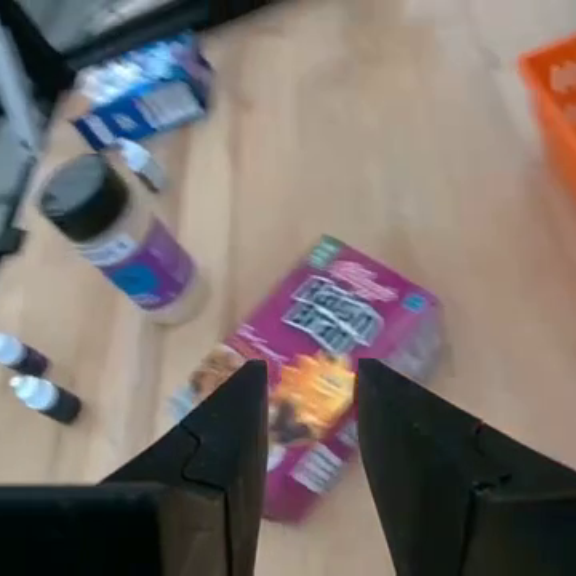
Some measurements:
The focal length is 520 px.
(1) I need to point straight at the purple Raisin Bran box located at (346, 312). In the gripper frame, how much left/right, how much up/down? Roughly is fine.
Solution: 3cm to the right, then 4cm down.
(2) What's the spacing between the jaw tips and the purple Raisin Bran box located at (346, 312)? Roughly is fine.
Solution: 13cm.
